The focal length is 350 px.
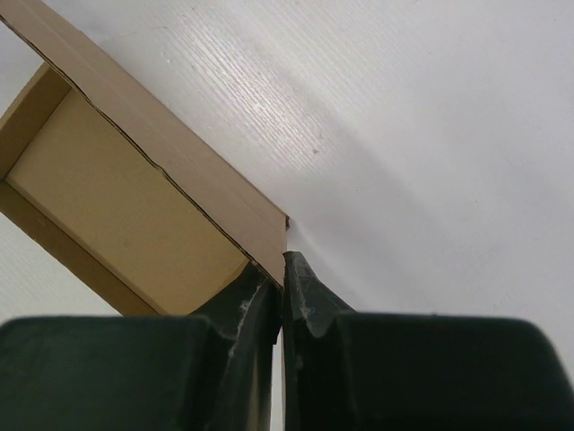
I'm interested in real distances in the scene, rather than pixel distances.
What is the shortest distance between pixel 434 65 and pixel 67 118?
28.4 centimetres

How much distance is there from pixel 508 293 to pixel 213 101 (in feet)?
0.913

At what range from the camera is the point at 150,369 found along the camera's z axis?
0.099 feet

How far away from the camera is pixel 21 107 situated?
0.817 feet

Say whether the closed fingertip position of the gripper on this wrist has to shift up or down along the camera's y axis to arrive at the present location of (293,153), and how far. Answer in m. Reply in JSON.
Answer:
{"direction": "up", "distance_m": 0.064}

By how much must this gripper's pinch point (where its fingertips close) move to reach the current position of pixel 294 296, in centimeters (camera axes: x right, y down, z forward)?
(0.5, 0.3, -5.9)

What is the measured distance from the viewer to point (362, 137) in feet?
0.888

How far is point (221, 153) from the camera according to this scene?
275mm

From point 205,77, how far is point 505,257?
274 mm

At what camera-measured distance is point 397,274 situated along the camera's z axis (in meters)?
0.281

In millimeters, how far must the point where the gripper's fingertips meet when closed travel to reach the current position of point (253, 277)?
45

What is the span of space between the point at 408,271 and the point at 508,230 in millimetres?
84

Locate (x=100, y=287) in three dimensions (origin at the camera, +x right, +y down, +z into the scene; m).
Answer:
(-0.144, 0.058, 0.272)

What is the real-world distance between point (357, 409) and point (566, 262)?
0.329 m

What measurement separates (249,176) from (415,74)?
0.148 meters

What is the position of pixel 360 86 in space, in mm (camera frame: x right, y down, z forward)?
(58, -96, 267)

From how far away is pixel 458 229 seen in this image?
276 mm

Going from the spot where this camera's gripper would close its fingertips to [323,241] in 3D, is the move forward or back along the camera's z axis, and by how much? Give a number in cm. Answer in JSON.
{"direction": "forward", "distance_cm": 13.1}

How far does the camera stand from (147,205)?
0.913 feet

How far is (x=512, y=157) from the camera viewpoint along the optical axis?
0.268 meters

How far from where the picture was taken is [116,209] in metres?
0.279

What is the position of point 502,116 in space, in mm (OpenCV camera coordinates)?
(166, -73, 265)
